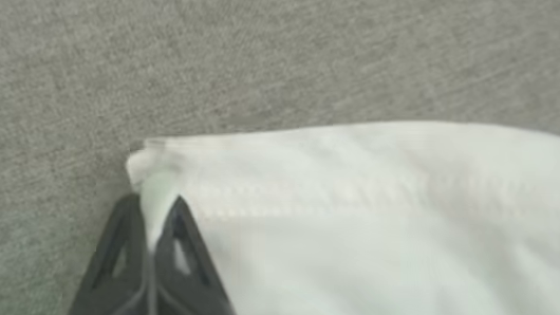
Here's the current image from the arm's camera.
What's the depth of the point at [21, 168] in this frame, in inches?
3.5 in
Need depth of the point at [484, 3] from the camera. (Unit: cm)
13.4 cm
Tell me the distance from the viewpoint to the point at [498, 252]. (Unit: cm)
12.1 cm
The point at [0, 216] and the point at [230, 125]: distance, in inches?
1.9 in
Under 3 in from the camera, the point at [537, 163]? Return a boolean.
false
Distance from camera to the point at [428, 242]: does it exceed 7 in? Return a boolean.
false
